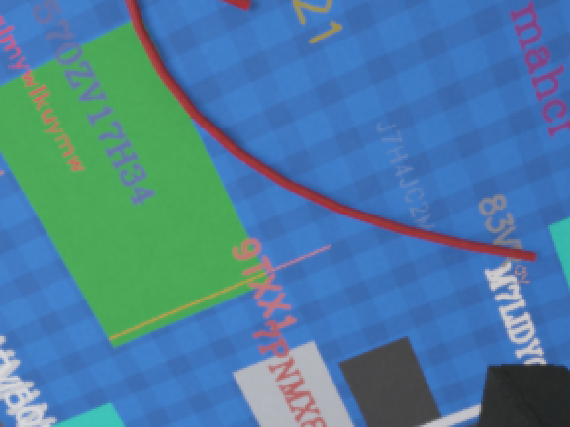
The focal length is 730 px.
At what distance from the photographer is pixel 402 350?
0.41 meters

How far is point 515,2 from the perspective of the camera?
1.175ft

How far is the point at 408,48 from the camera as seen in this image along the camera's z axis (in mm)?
360

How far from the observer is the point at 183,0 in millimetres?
343

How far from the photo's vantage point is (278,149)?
1.216 feet
